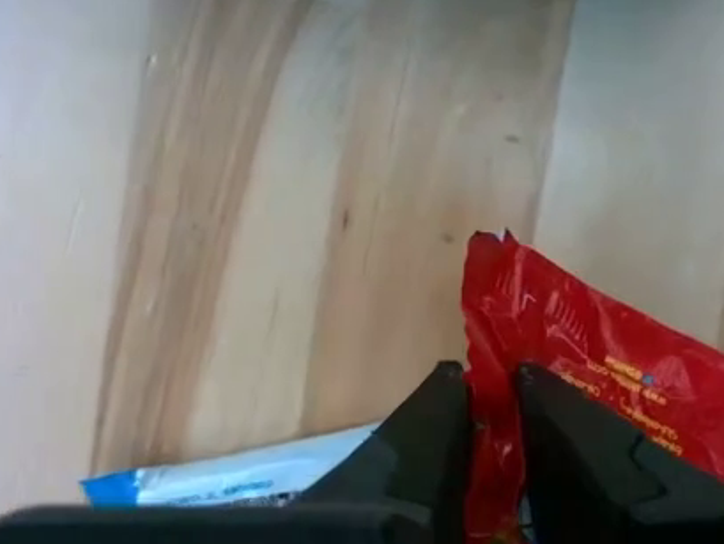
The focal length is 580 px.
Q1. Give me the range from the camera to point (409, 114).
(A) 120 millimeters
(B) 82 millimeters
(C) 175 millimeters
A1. A

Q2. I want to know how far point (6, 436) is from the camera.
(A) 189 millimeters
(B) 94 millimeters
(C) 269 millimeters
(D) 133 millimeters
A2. D

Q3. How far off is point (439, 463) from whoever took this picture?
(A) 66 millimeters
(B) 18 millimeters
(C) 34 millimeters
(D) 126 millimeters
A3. A

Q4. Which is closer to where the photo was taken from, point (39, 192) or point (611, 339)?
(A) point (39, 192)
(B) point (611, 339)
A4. B

